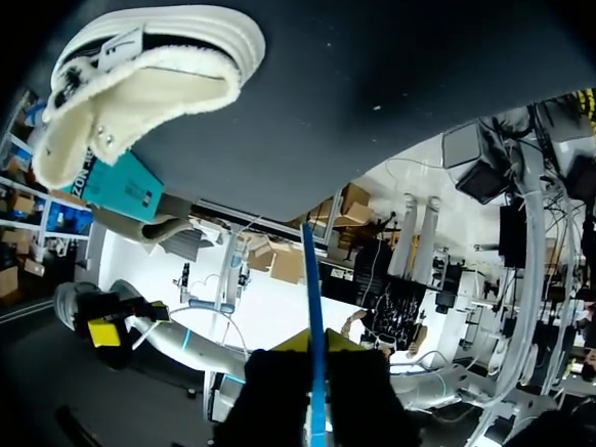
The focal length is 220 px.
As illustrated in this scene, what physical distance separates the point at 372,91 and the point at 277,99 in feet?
0.286

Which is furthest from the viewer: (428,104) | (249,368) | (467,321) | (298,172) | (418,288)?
(467,321)

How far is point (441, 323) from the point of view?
3.497m

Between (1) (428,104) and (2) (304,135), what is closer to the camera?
(1) (428,104)

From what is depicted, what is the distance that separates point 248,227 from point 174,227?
116.0 cm

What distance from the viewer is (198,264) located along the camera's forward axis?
9.658 feet

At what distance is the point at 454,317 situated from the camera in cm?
345.6

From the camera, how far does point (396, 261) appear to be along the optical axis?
1699 mm

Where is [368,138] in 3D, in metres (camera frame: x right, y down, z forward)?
(0.068, -0.087, 0.196)

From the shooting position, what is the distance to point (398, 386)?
1.186ft

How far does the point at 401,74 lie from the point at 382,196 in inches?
78.44

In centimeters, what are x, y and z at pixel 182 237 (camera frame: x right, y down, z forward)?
(-165.8, 16.6, 277.0)

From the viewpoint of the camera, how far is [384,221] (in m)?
2.543

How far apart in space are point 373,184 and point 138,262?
3684 mm

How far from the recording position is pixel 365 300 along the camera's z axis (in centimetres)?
230.8

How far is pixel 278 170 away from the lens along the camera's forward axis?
341 millimetres

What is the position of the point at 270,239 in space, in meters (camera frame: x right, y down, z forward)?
(-0.191, 0.114, 1.504)

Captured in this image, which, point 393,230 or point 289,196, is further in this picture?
point 393,230

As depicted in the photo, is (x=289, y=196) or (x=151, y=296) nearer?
(x=289, y=196)

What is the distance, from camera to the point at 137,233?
1.498 m

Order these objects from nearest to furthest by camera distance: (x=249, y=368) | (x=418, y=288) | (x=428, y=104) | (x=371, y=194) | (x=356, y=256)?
(x=249, y=368) < (x=428, y=104) < (x=418, y=288) < (x=371, y=194) < (x=356, y=256)

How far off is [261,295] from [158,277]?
183.5 centimetres
